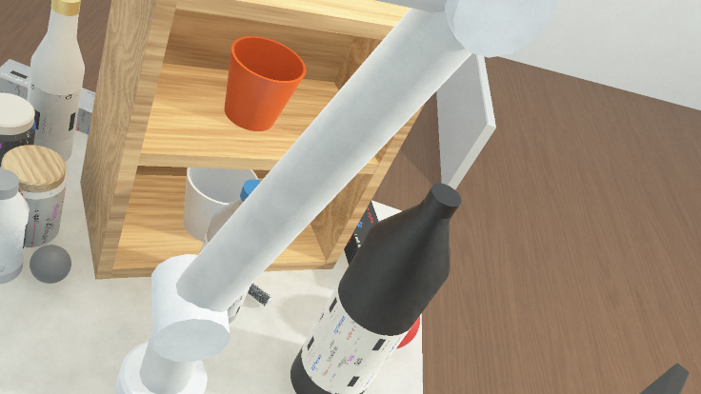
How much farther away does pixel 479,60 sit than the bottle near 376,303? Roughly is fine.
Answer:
I'd say 215 cm.
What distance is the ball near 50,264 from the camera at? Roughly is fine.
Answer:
The camera is 73 cm from the ball near 50,264.
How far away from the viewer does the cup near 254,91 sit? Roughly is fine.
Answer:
72 cm.
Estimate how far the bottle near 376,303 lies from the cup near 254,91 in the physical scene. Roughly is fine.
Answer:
About 26 cm apart.
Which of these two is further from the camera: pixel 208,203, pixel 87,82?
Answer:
Pixel 87,82.
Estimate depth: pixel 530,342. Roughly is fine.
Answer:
The depth is 224 cm.
